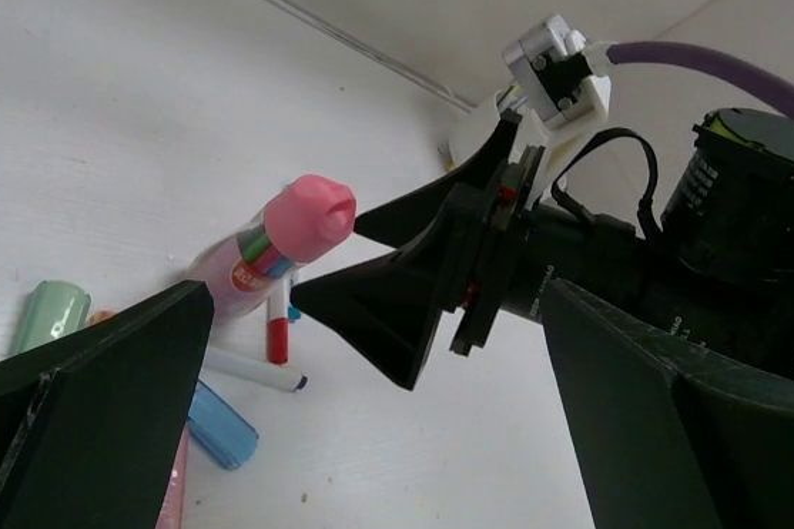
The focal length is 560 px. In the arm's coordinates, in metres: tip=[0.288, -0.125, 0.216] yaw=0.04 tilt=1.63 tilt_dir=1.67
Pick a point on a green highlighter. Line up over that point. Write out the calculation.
Green highlighter: at (57, 304)
Where the gripper would land: (80, 487)
Offset right in the image ≈ -0.046 m
Offset up in the image ≈ 0.073 m
Image right, in the arm's axes = (cos(yaw), sin(yaw)) = (cos(0.04), sin(0.04)) = (0.999, 0.040)
Image up, in the arm's axes = (-sin(yaw), cos(yaw)) = (-0.040, 0.999)
Move = offset right · image right + offset up · image up = -0.046 · (0.999, 0.040) + 0.073 · (-0.040, 0.999) = (-0.049, 0.071) m
Target = tip + move = (0.288, -0.125) + (-0.049, 0.071) = (0.239, -0.054) m
Distance to move = √((-0.049)² + 0.071²) = 0.086 m
Lined up before the move (within 0.02 m)? 0.086 ≥ 0.02, so no
